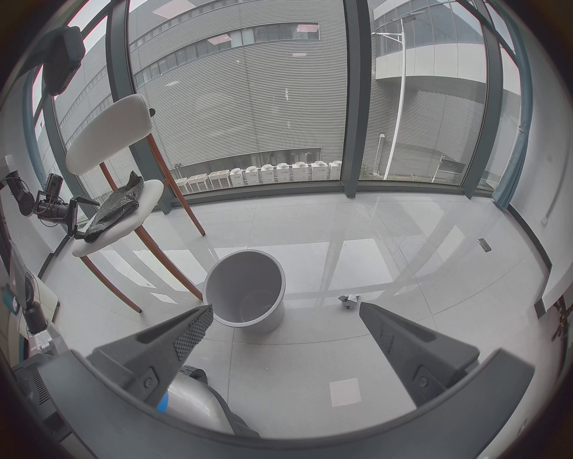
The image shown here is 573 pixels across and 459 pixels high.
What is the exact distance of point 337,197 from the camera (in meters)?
1.051

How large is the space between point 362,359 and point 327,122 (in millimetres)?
1235

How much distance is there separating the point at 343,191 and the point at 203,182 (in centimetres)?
108.7

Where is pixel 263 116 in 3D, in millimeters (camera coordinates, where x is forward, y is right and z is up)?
(837, -137, 713)

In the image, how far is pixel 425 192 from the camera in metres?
1.086

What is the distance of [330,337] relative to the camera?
455 mm

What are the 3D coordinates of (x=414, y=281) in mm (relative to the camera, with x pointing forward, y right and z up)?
(563, 604, -244)

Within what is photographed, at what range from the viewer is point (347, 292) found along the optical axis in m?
0.578

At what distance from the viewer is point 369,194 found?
1078 mm

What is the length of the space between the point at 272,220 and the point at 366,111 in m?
0.864

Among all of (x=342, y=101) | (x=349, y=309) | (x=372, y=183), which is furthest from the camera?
(x=372, y=183)

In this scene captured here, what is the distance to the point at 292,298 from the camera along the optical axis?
1.869ft

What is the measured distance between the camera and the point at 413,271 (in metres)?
0.599

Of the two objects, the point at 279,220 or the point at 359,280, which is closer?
the point at 359,280

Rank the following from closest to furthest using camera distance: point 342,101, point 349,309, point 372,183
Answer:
point 349,309 < point 342,101 < point 372,183

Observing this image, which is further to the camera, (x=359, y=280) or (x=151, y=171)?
(x=151, y=171)

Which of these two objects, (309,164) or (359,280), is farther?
(309,164)

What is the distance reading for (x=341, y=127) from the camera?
0.886 meters

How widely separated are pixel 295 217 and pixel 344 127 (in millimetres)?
702

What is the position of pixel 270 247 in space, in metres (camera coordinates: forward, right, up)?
(0.760, -0.070, -0.092)

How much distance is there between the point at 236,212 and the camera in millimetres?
988

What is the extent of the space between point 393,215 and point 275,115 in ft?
3.280

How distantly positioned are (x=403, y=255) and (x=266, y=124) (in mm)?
1105
